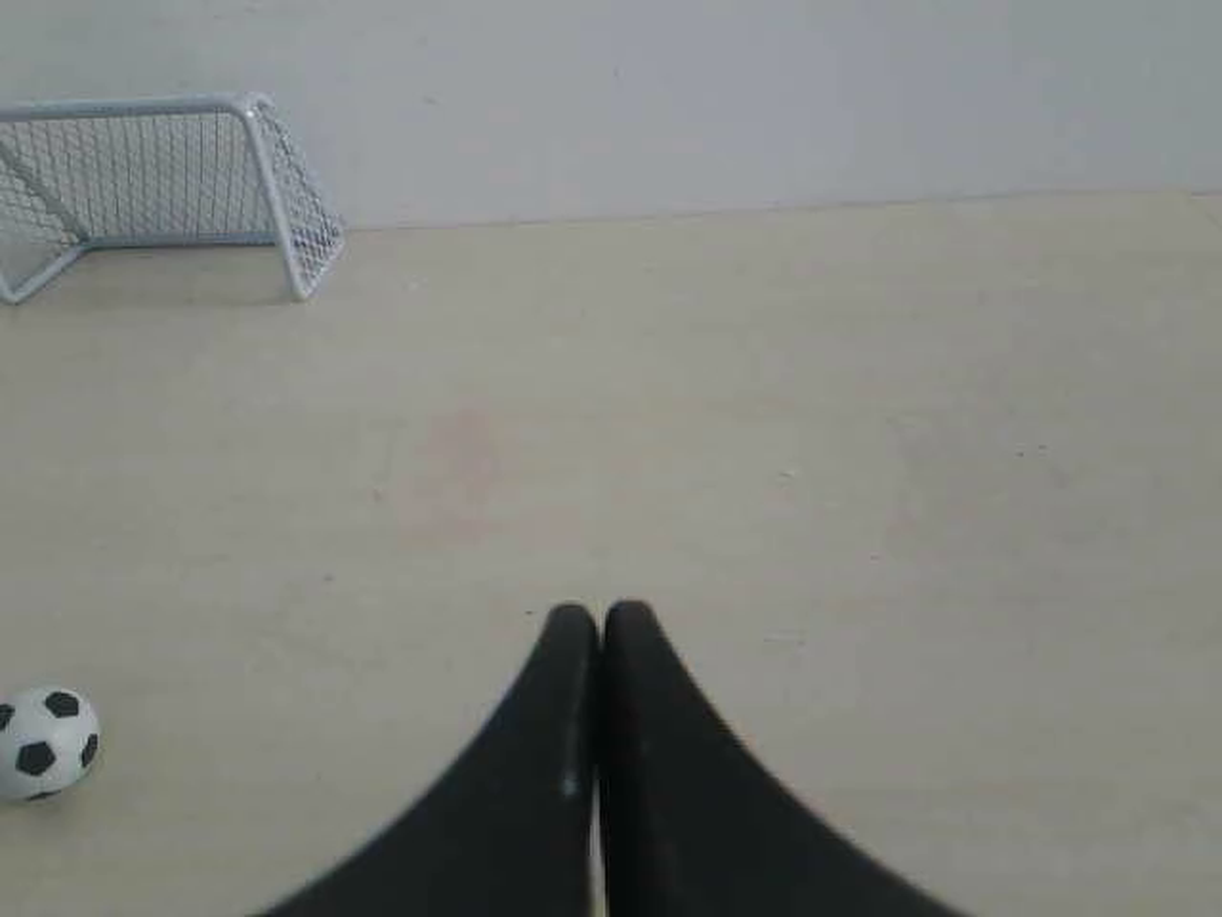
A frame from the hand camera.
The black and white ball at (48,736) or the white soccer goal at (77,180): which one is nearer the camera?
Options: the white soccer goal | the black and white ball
the black and white ball
